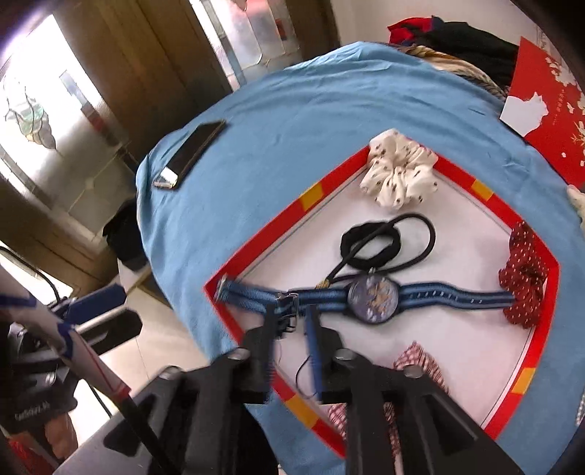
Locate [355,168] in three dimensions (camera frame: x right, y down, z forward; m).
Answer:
(0.070, -0.087, 0.216)

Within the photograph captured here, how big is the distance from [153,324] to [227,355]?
0.904 meters

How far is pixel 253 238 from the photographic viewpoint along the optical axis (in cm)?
18.4

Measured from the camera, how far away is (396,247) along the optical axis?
164mm

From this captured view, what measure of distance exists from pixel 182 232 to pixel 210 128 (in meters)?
0.217

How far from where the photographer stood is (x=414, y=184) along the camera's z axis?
16.3 centimetres

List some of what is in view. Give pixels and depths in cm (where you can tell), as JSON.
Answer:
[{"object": "red polka-dot scrunchie", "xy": [525, 277]}, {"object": "blue striped wristwatch", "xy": [372, 298], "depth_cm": 15.2}, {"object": "red-rimmed tray", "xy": [255, 249], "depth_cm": 19.2}]

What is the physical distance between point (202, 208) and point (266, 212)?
0.091 meters

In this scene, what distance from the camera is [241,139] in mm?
310

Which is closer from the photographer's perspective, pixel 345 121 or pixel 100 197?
pixel 345 121

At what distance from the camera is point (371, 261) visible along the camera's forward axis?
0.545 ft

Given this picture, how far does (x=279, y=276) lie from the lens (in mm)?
191

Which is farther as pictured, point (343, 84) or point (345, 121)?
point (343, 84)

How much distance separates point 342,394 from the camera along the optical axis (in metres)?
0.064

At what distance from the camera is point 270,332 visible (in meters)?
0.091

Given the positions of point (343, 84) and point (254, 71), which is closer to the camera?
point (343, 84)

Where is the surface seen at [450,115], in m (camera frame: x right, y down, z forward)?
(0.270, -0.229, 0.250)

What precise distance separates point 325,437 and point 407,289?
0.390 feet
